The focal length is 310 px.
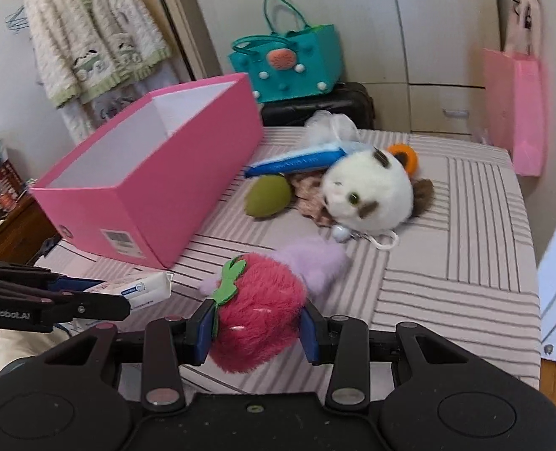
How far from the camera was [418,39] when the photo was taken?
824mm

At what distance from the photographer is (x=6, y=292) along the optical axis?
0.126 meters

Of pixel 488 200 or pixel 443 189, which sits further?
pixel 443 189

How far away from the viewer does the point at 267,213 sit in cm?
32.3

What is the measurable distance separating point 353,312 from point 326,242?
0.066 metres

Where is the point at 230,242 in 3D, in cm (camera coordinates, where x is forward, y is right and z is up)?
(31.7, -4.9, -1.8)

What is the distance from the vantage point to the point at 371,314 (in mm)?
224

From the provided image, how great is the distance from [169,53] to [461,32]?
1146 millimetres

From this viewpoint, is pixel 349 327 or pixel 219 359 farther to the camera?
pixel 219 359

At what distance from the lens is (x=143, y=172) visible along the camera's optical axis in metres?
0.261

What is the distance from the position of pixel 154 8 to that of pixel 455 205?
4.531 feet

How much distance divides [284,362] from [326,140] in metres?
0.248

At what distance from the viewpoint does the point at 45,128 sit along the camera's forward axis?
1.301m

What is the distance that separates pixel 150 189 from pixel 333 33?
894 millimetres

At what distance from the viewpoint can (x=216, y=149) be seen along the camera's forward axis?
1.189 feet

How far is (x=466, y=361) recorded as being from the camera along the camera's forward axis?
6.4cm

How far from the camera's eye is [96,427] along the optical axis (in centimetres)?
4.0

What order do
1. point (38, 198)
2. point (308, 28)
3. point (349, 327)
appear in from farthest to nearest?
point (308, 28) > point (38, 198) > point (349, 327)

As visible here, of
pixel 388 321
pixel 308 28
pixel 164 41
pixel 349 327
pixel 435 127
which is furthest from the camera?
pixel 164 41

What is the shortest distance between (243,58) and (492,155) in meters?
0.788

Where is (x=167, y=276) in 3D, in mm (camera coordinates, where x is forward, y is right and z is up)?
(220, -81, -37)

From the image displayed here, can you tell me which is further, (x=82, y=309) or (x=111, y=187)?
(x=111, y=187)

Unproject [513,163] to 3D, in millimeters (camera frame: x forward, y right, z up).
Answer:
(542, 526, 140)
